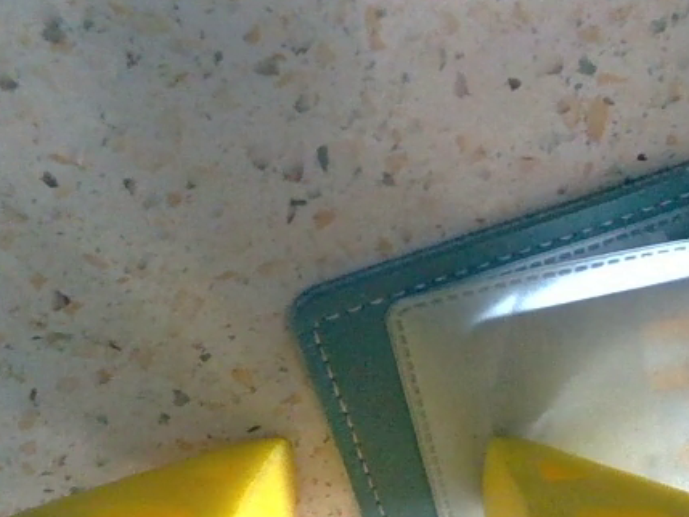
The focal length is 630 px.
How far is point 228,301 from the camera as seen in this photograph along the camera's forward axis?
8.1 cm

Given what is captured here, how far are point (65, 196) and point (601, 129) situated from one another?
0.222 ft

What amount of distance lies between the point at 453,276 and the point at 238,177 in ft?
0.10

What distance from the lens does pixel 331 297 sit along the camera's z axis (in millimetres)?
83

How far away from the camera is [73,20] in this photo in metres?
0.07

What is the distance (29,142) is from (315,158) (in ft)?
0.10

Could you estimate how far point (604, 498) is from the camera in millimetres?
70

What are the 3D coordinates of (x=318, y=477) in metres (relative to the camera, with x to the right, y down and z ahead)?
(-0.004, 0.033, 0.095)

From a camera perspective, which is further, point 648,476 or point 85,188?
point 648,476

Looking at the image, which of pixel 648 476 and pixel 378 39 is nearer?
pixel 378 39

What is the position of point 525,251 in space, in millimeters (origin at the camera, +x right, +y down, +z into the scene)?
(25, -1, 84)

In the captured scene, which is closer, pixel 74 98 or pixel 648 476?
pixel 74 98

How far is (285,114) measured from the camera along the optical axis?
7.4 cm

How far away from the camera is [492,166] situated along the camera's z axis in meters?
0.08

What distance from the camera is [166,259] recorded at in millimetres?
78

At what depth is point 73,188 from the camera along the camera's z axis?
2.87 inches

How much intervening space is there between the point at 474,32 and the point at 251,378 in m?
0.05

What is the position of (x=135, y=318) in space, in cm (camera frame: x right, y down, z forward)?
(-2.6, 0.8, 8.0)

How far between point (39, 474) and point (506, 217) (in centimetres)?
7.2

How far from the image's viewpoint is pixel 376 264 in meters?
0.08
